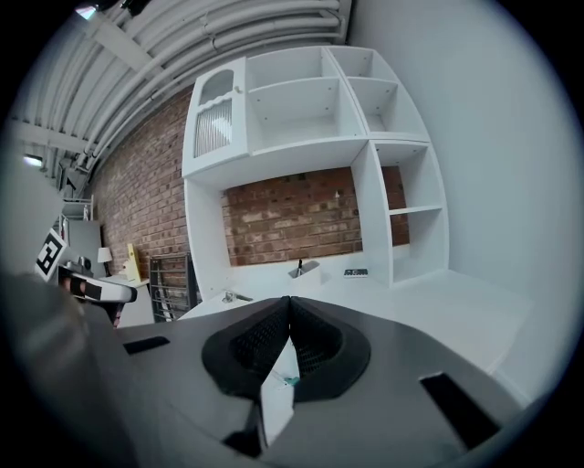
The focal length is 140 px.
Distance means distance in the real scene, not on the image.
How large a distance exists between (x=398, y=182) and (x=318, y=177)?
0.445m

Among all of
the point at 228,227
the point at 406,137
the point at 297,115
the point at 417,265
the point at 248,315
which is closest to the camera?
the point at 248,315

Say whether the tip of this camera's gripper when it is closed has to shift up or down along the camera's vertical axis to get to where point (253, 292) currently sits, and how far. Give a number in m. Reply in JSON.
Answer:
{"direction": "down", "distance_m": 0.201}

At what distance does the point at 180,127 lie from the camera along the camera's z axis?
774 millimetres

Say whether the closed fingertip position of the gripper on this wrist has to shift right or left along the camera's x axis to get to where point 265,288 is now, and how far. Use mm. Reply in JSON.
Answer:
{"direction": "left", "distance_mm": 106}

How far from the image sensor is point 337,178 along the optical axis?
69.1cm

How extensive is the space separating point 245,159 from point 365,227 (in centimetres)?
54.5

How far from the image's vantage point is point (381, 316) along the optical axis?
27.3 cm

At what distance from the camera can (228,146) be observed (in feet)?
1.341

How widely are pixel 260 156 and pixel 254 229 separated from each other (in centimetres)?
41.3

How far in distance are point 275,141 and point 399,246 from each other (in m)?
0.835

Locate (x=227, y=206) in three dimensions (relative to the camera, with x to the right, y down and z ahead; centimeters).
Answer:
(-37.5, -14.7, 75.9)

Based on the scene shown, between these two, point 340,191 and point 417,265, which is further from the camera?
point 340,191

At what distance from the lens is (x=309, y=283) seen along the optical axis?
498mm

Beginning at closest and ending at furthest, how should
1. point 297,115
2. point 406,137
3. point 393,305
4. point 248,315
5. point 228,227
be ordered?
point 248,315
point 393,305
point 406,137
point 297,115
point 228,227

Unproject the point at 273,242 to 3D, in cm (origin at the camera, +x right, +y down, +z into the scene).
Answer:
(-10.0, 6.3, 74.1)

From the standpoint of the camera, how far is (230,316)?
0.219ft

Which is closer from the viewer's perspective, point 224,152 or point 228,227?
point 224,152

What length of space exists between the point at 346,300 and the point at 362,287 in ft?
0.330

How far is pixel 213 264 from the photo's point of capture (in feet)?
1.857

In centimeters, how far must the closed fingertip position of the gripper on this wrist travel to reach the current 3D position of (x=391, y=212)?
43.6

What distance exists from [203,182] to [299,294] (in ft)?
2.050

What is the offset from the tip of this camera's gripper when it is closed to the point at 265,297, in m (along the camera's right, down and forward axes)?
(-0.091, 0.194, 0.371)

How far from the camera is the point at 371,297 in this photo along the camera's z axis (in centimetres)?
36.4

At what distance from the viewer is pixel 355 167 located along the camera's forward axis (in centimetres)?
54.0

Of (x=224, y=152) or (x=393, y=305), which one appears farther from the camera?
(x=224, y=152)

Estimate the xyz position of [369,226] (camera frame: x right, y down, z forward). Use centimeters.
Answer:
(31.2, -2.0, 51.1)
